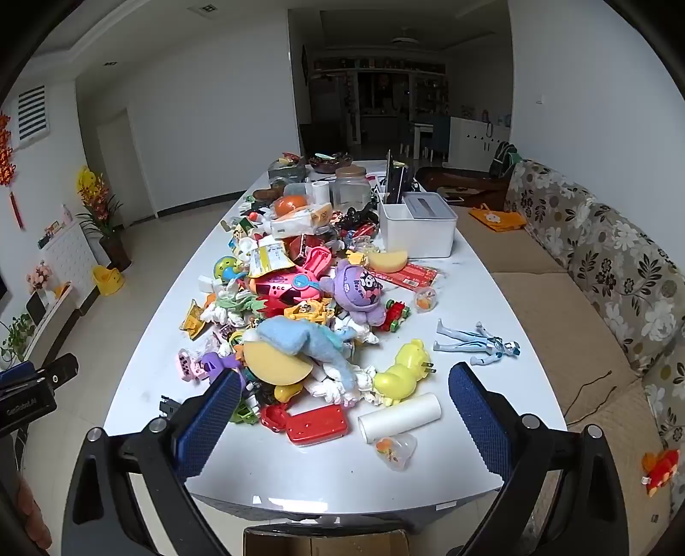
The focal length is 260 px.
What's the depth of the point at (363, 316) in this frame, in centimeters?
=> 38.9
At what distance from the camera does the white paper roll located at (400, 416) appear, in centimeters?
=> 29.4
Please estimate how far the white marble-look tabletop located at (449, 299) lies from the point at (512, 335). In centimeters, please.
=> 14.7
